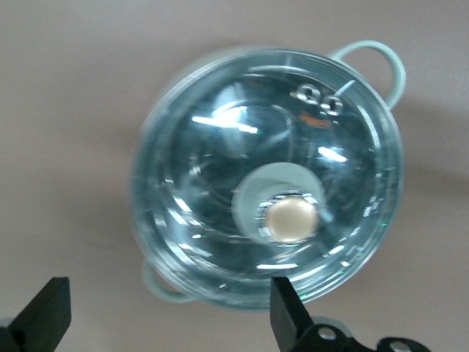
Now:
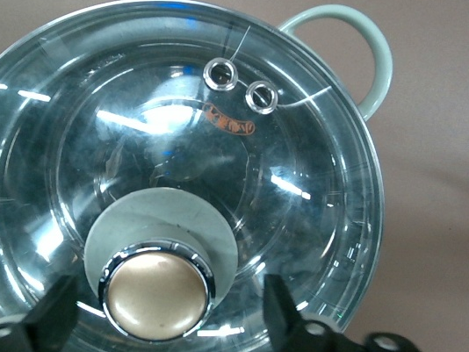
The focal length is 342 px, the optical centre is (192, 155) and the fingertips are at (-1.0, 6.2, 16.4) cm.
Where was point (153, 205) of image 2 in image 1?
[275, 173]
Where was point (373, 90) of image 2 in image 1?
[393, 91]
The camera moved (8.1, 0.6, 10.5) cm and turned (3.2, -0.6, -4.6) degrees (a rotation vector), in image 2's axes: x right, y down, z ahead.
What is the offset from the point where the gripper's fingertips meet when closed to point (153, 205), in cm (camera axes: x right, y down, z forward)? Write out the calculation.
Same point in image 1: (275, 173)
Lens distortion: small
Corrected for the turn = (275, 173) rotated by (-3.2, 0.6, 4.6) degrees = (277, 199)
Disparity in x = 277 - 153 = 124 px
Pixels from centre = 277 - 192 = 85 px
Depth = (focal length × move right - pixels from centre × move ahead) / disparity = (342 × 8.1 - 85 × 10.5) / 124 = (2770.2 - 892.5) / 124 = 1877.7 / 124 = 15.1 cm
Right of the camera = (x - centre x) × depth / focal length = (153 - 192) × 15.1 / 342 = -1.7 cm
Down from the camera = (y - centre y) × depth / focal length = (205 - 155) × 15.1 / 342 = 2.2 cm
From the fingertips = (right, down, depth) - fingertips = (-1.7, 2.2, 15.1) - (-1.0, 6.2, 16.4) = (-0.7, -4.0, -1.3) cm
If I closed now, would that point be between the fingertips? no
